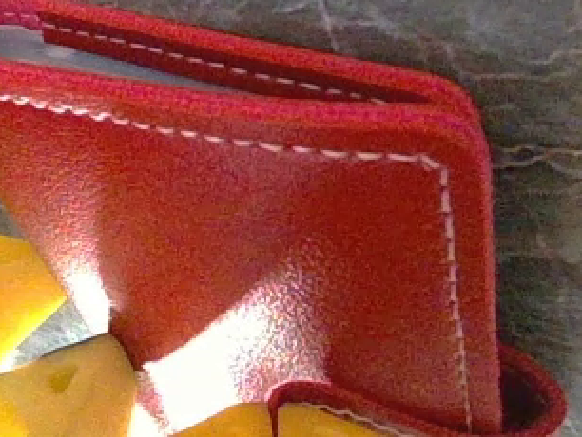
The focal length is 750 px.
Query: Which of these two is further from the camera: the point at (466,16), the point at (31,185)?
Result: The point at (31,185)
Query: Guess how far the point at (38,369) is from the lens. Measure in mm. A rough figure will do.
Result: 123 mm
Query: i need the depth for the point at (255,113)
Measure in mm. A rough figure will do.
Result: 71 mm
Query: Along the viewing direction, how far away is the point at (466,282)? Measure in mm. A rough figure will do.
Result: 76 mm
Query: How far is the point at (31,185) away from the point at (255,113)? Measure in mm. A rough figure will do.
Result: 41 mm
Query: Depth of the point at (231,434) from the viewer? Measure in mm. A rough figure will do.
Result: 84 mm
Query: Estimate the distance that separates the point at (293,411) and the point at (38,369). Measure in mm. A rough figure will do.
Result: 54 mm
